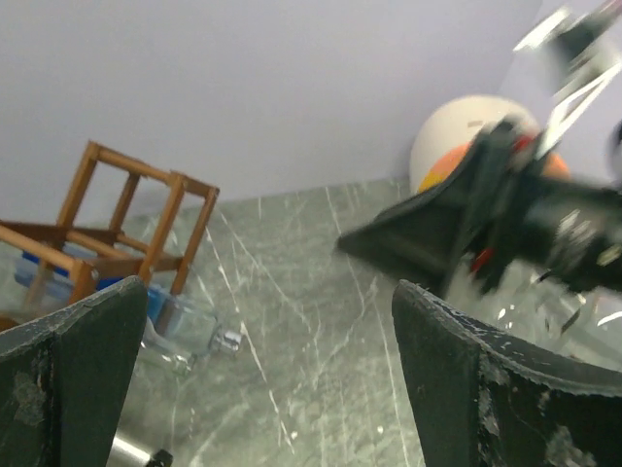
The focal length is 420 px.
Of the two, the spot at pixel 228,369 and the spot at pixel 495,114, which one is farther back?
spot at pixel 495,114
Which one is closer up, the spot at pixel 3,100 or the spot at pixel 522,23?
spot at pixel 3,100
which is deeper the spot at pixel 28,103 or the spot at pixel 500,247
spot at pixel 28,103
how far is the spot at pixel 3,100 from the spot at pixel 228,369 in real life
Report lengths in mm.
476
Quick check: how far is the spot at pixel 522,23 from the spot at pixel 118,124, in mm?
770
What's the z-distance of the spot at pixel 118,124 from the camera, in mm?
628
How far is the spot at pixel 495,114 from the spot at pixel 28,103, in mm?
704
